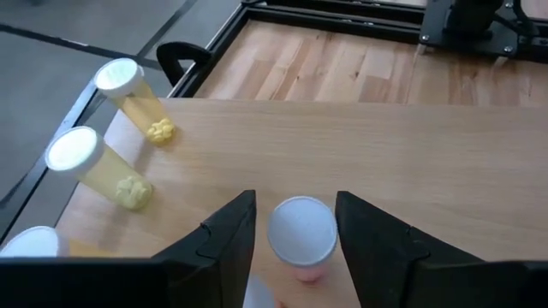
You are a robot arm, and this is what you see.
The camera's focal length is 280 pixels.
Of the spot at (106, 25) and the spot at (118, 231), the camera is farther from the spot at (106, 25).
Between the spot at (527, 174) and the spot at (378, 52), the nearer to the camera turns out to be the spot at (527, 174).
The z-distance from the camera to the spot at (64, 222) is 0.183 m.
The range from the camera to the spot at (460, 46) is 0.392 m.
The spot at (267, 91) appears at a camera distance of 0.421 m.
